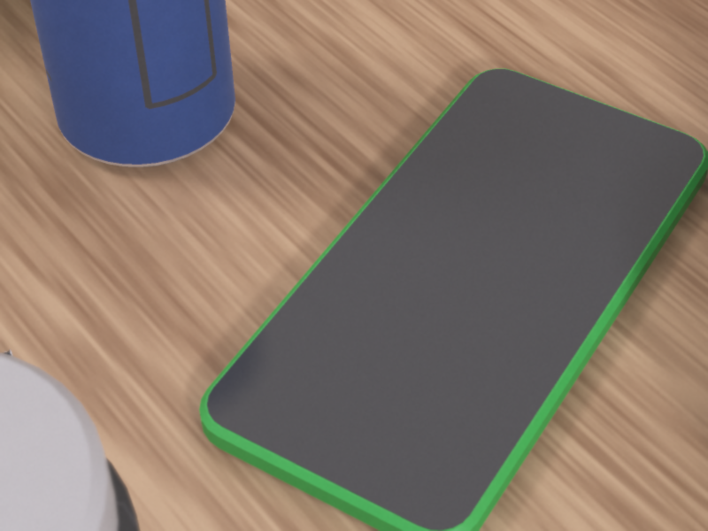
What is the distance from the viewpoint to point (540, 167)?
16.34 inches

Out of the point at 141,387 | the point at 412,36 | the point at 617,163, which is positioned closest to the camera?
the point at 141,387

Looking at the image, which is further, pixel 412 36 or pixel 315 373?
pixel 412 36

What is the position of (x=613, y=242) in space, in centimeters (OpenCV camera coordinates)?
(6.9, -0.6, 39.5)

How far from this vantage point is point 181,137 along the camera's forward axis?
421 mm

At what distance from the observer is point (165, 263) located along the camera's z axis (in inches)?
15.92

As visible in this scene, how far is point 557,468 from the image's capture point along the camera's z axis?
0.356 metres

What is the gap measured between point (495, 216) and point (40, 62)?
0.157 metres

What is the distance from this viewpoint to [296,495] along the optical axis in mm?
353

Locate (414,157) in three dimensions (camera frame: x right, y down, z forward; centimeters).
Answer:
(1.7, -3.0, 41.9)

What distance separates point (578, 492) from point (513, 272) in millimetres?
65

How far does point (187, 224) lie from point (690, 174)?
140 millimetres

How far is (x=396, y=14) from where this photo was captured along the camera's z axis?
47.6 cm

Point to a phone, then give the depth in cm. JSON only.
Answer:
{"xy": [457, 305], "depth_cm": 38.1}

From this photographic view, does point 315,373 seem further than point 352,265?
No

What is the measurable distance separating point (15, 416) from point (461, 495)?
14.6 cm

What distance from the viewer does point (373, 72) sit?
1.499ft

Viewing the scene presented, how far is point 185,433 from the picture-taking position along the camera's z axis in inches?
14.39
